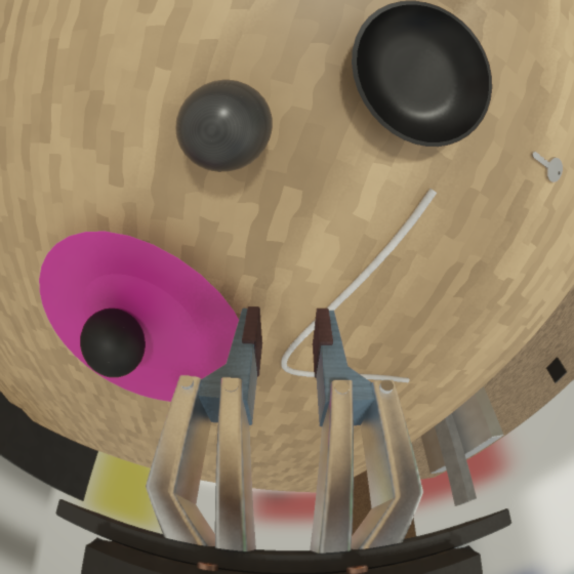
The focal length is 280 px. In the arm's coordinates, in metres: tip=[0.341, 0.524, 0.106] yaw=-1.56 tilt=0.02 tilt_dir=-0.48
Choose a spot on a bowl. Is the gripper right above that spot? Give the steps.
Bowl: at (421, 73)
Where the gripper would land: (288, 222)
Error right in the image ≈ 0.087 m
Error up in the image ≈ 0.122 m
Image right, in the arm's axes = (cos(yaw), sin(yaw)) = (cos(-1.56), sin(-1.56)) = (0.011, -1.000)
Image up, in the arm's axes = (-sin(yaw), cos(yaw)) = (1.000, 0.011)
Move = error right * image right + error up * image up = 0.087 * (0.011, -1.000) + 0.122 * (1.000, 0.011) = (0.123, -0.086) m
New position = tip + move = (0.341, 0.524) + (0.123, -0.086) = (0.464, 0.438) m
Length of the move = sqrt(0.123^2 + (-0.086)^2) = 0.150 m
Lined up (within 0.02 m)? 0.150 >= 0.02, so no
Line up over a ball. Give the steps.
Ball: at (223, 125)
Where the gripper would land: (288, 222)
Error right in the image ≈ -0.032 m
Error up in the image ≈ 0.078 m
Image right, in the arm's axes = (cos(yaw), sin(yaw)) = (cos(-1.56), sin(-1.56)) = (0.011, -1.000)
Image up, in the arm's axes = (-sin(yaw), cos(yaw)) = (1.000, 0.011)
Move = error right * image right + error up * image up = -0.032 * (0.011, -1.000) + 0.078 * (1.000, 0.011) = (0.078, 0.033) m
New position = tip + move = (0.341, 0.524) + (0.078, 0.033) = (0.419, 0.557) m
Length of the move = sqrt(0.078^2 + 0.033^2) = 0.085 m
Lined up to begin with (within 0.02 m)? 0.085 >= 0.02, so no
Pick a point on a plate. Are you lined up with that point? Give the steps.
Plate: at (148, 292)
Where the gripper would land: (288, 222)
Error right in the image ≈ -0.134 m
Error up in the image ≈ -0.069 m
Image right, in the arm's axes = (cos(yaw), sin(yaw)) = (cos(-1.56), sin(-1.56)) = (0.011, -1.000)
Image up, in the arm's axes = (-sin(yaw), cos(yaw)) = (1.000, 0.011)
Move = error right * image right + error up * image up = -0.134 * (0.011, -1.000) + (-0.069) * (1.000, 0.011) = (-0.070, 0.133) m
New position = tip + move = (0.341, 0.524) + (-0.070, 0.133) = (0.271, 0.657) m
Length of the move = sqrt((-0.070)^2 + 0.133^2) = 0.150 m
Lined up (within 0.02 m)? 0.150 >= 0.02, so no
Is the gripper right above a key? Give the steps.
Key: at (550, 166)
Where the gripper would land: (288, 222)
Error right in the image ≈ 0.240 m
Error up in the image ≈ 0.084 m
Image right, in the arm's axes = (cos(yaw), sin(yaw)) = (cos(-1.56), sin(-1.56)) = (0.011, -1.000)
Image up, in the arm's axes = (-sin(yaw), cos(yaw)) = (1.000, 0.011)
Move = error right * image right + error up * image up = 0.240 * (0.011, -1.000) + 0.084 * (1.000, 0.011) = (0.087, -0.239) m
New position = tip + move = (0.341, 0.524) + (0.087, -0.239) = (0.428, 0.285) m
Length of the move = sqrt(0.087^2 + (-0.239)^2) = 0.254 m
Lined up (within 0.02 m)? 0.254 >= 0.02, so no
